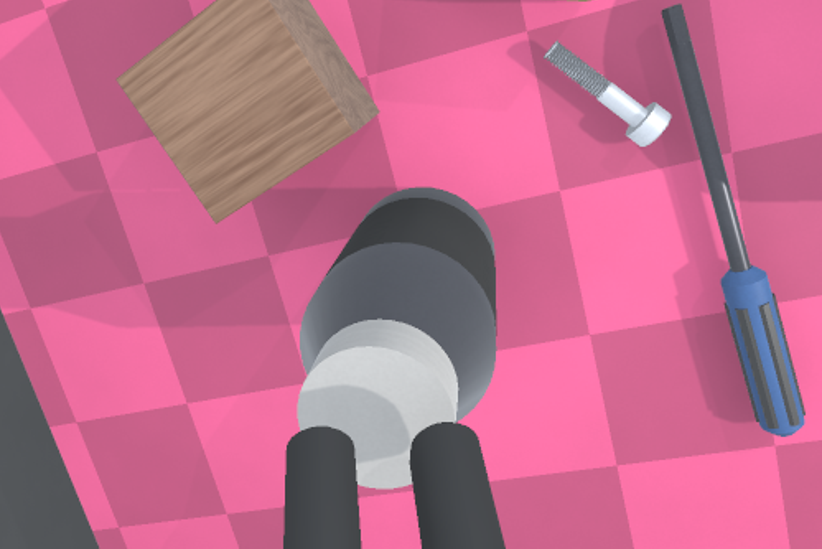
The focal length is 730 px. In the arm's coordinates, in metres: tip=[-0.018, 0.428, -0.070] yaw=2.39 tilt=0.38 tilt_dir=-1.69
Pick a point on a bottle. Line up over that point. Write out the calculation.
Bottle: at (401, 330)
Where the gripper would land: (390, 417)
Gap right in the picture ≈ 0.000 m
Gap up in the picture ≈ 0.014 m
Picture right, in the arm's axes = (cos(yaw), sin(yaw)) = (cos(2.39), sin(2.39)) = (-0.731, 0.683)
Picture up, in the arm's axes = (-sin(yaw), cos(yaw)) = (-0.683, -0.731)
Move = gap right × picture right + gap up × picture up = 0.000 × (-0.731, 0.683) + 0.014 × (-0.683, -0.731) = (-0.010, -0.010) m
Goal = tip + move = (-0.018, 0.428) + (-0.010, -0.010) = (-0.028, 0.418) m
Length of the move = √((-0.010)² + (-0.010)²) = 0.014 m
Lined up to begin with (within 0.02 m)? 0.014 < 0.02, so yes
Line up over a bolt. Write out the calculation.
Bolt: at (611, 96)
Where the gripper would land: (390, 417)
Gap right in the picture ≈ 0.048 m
Gap up in the picture ≈ 0.050 m
Picture right, in the arm's axes = (cos(yaw), sin(yaw)) = (cos(2.39), sin(2.39)) = (-0.731, 0.683)
Picture up, in the arm's axes = (-sin(yaw), cos(yaw)) = (-0.683, -0.731)
Move = gap right × picture right + gap up × picture up = 0.048 × (-0.731, 0.683) + 0.050 × (-0.683, -0.731) = (-0.069, -0.004) m
Goal = tip + move = (-0.018, 0.428) + (-0.069, -0.004) = (-0.087, 0.424) m
Length of the move = √((-0.069)² + (-0.004)²) = 0.069 m
Lined up to begin with (within 0.02 m)? 0.069 ≥ 0.02, so no
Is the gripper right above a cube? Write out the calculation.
Cube: at (247, 93)
Where the gripper would land: (390, 417)
Gap right in the picture ≈ -0.043 m
Gap up in the picture ≈ 0.054 m
Picture right, in the arm's axes = (cos(yaw), sin(yaw)) = (cos(2.39), sin(2.39)) = (-0.731, 0.683)
Picture up, in the arm's axes = (-sin(yaw), cos(yaw)) = (-0.683, -0.731)
Move = gap right × picture right + gap up × picture up = -0.043 × (-0.731, 0.683) + 0.054 × (-0.683, -0.731) = (-0.005, -0.069) m
Goal = tip + move = (-0.018, 0.428) + (-0.005, -0.069) = (-0.023, 0.359) m
Length of the move = √((-0.005)² + (-0.069)²) = 0.069 m
Lined up (within 0.02 m)? 0.069 ≥ 0.02, so no
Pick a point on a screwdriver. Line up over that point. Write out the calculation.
Screwdriver: at (742, 277)
Where the gripper would land: (390, 417)
Gap right in the picture ≈ 0.087 m
Gap up in the picture ≈ 0.001 m
Picture right, in the arm's axes = (cos(yaw), sin(yaw)) = (cos(2.39), sin(2.39)) = (-0.731, 0.683)
Picture up, in the arm's axes = (-sin(yaw), cos(yaw)) = (-0.683, -0.731)
Move = gap right × picture right + gap up × picture up = 0.087 × (-0.731, 0.683) + 0.001 × (-0.683, -0.731) = (-0.064, 0.059) m
Goal = tip + move = (-0.018, 0.428) + (-0.064, 0.059) = (-0.082, 0.487) m
Length of the move = √((-0.064)² + 0.059²) = 0.087 m
Lined up to begin with (within 0.02 m)? 0.087 ≥ 0.02, so no
